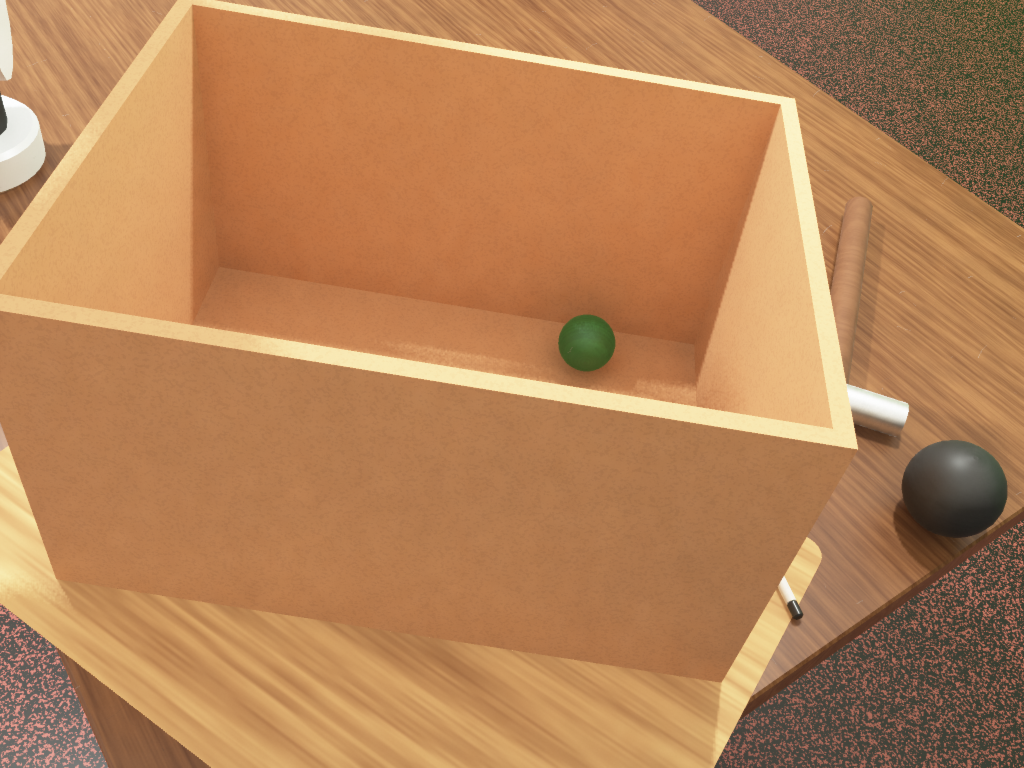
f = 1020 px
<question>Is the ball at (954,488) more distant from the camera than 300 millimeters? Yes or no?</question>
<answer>Yes</answer>
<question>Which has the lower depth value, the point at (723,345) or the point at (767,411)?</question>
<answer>The point at (767,411)</answer>
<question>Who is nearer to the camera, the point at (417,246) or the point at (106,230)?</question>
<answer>The point at (106,230)</answer>
